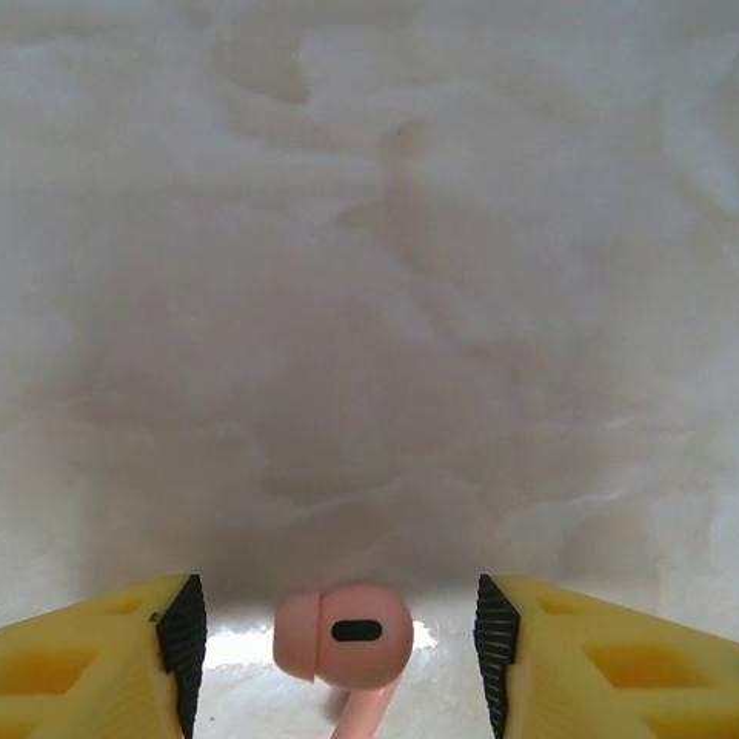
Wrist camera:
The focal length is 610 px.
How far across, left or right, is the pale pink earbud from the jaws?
1 millimeter to the right
